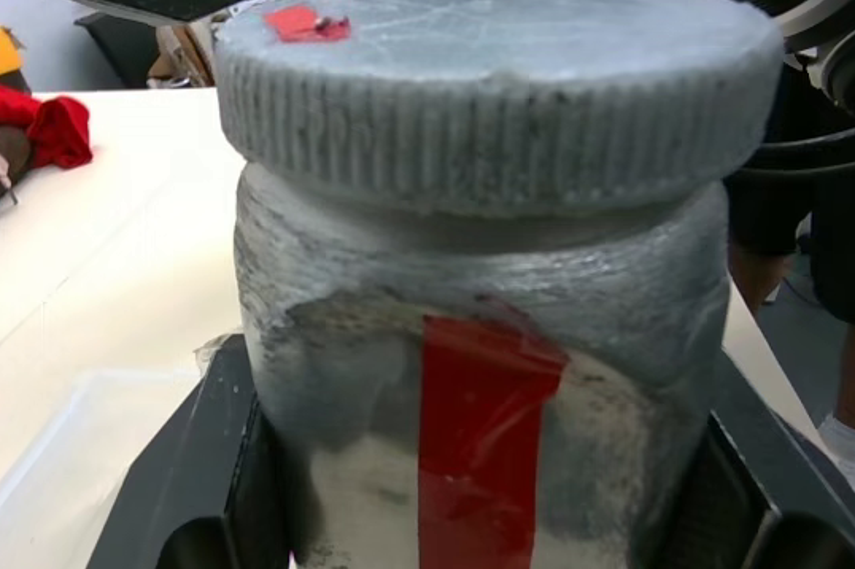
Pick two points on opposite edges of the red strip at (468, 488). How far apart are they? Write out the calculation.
True size ~ 1.1 cm
Endpoints: (418, 487), (535, 491)
Size in pixels = sqrt((535 - 418)**2 + (491 - 487)**2) = 117 px
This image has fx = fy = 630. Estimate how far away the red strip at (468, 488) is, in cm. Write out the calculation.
Distance = focal length * true size / size in pixels = 630 * 1.1 / 117 = 5.9 cm
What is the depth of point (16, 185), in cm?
59.9
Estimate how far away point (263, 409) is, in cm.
6.8
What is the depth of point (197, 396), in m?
0.072
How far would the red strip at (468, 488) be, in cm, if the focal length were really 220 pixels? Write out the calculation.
Distance = focal length * true size / size in pixels = 220 * 1.1 / 117 = 2.1 cm
